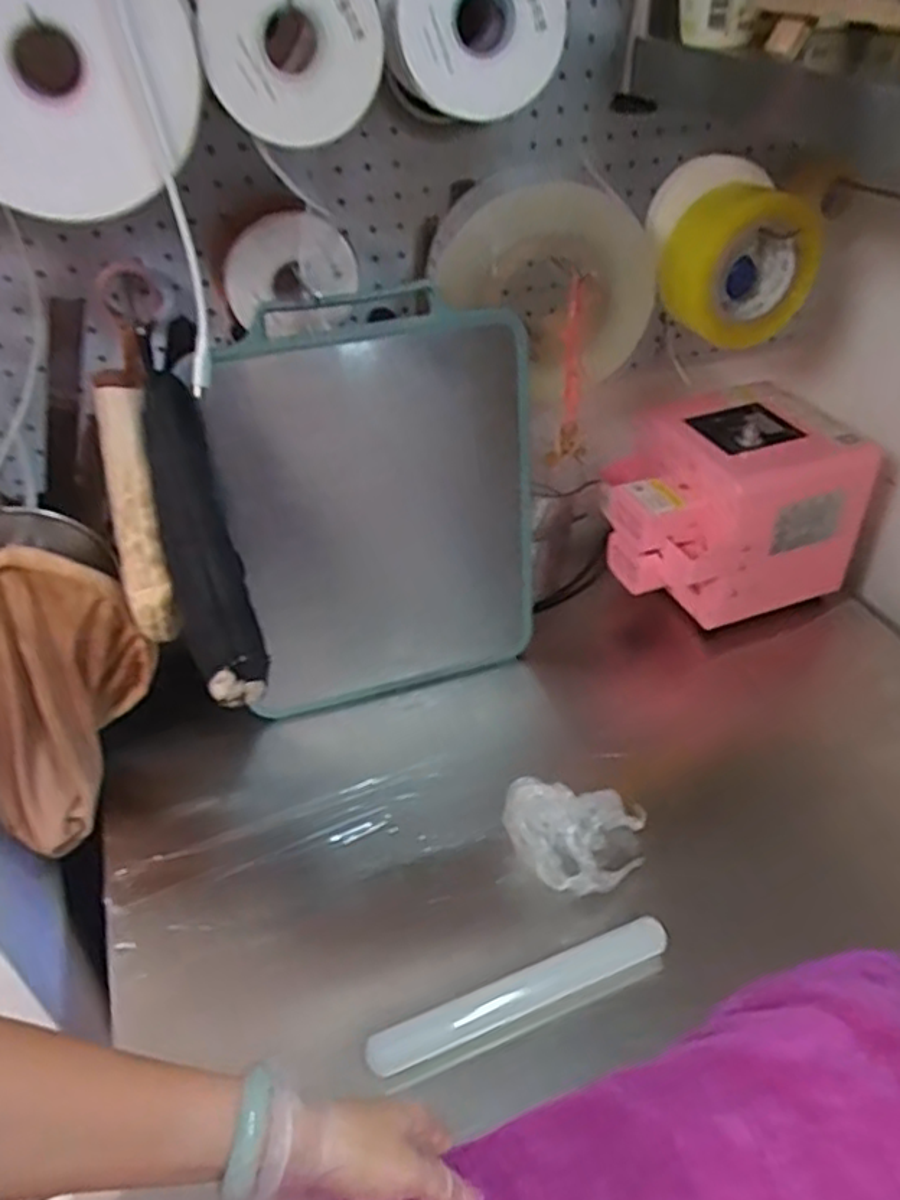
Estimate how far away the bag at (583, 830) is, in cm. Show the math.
Edges: (503, 822), (646, 822)
Real span ≈ 11.3 cm
Span in pixels = 646 − 503 = 143 px
Focal length ≈ 840 px
Distance = focal length × real span ÷ span in pixels = 840 × 11.3 ÷ 143 = 66.4 cm
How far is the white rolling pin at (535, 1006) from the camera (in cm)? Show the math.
Edges: (368, 1069), (667, 937)
Real span ≈ 22.6 cm
Span in pixels = √((667 − 368)² + (1069 − 937)²) = 327 px
Distance = focal length × real span ÷ span in pixels = 840 × 22.6 ÷ 327 = 58.1 cm
